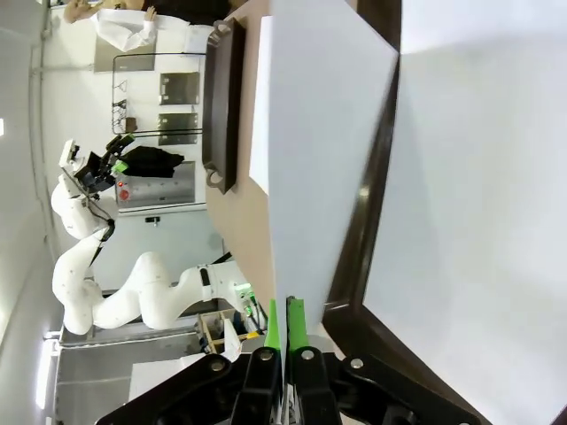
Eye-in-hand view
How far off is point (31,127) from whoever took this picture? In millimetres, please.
Close to 2985 millimetres.
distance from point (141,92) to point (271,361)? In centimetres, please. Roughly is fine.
Roughly 445 centimetres in a straight line.
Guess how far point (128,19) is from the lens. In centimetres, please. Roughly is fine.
About 163 centimetres.
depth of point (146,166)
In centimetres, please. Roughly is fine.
Looks like 393 centimetres.
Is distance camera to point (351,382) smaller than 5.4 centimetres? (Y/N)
N
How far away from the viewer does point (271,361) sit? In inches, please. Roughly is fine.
The depth is 4 inches.
